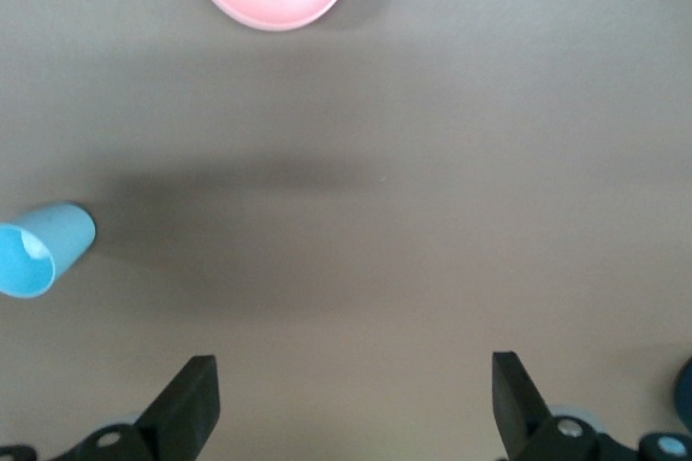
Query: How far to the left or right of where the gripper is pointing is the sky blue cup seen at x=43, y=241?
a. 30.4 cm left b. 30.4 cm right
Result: a
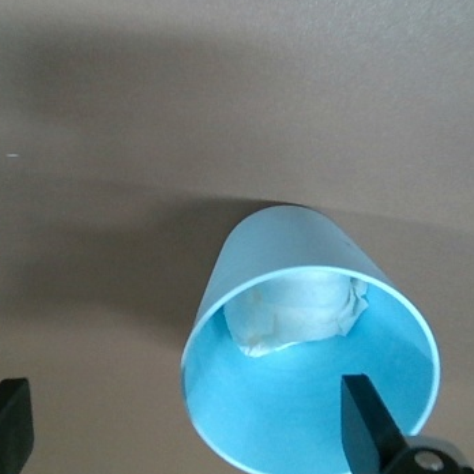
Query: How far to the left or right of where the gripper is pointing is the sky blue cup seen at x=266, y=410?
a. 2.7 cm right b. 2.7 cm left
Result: a
